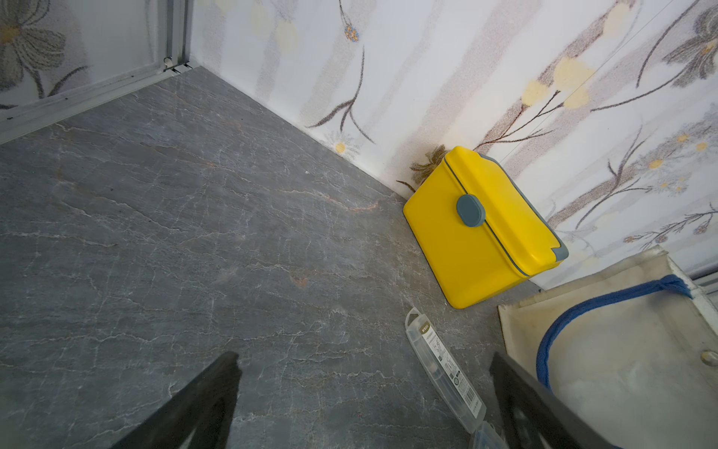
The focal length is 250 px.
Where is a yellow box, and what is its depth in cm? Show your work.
Position in the image: (490, 244)
Edges: (428, 177), (515, 284)
Apparent size = √((515 − 428)² + (284 − 177)²) = 138 px
Actual size ≈ 19.8 cm
Distance from the camera = focal length × actual size / apparent size = 250 × 19.8 / 138 = 35.9 cm
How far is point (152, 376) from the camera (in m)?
0.18
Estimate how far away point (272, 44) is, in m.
0.41
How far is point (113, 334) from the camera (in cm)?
18.3
